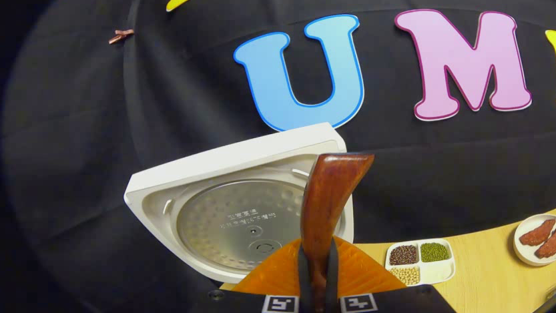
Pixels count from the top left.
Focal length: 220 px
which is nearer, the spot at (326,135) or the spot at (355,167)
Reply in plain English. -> Should be the spot at (355,167).
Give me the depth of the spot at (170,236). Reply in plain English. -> I'd estimate 8.2 inches.
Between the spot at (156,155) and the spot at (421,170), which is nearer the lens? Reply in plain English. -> Going with the spot at (421,170).
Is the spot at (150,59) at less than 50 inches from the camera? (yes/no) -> Yes
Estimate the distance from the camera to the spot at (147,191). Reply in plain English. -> Depth: 6.8 inches.
